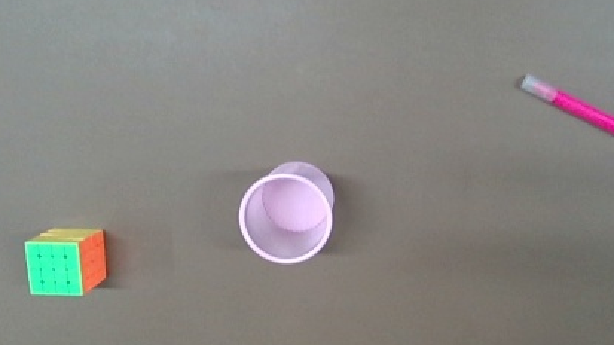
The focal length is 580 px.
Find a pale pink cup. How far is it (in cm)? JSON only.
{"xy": [286, 214], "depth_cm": 65.3}
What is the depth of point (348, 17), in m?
0.615
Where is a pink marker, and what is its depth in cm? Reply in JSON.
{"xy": [546, 92], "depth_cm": 61.7}
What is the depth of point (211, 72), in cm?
63.2
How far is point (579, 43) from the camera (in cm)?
61.1
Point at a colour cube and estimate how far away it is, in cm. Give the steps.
Location: (64, 256)
Edges: (66, 229), (66, 295)
Apparent span = 295 − 229 = 66 px
True span ≈ 7.3 cm
Depth = focal length × true span / apparent span = 580 × 7.3 / 66 = 64.2 cm
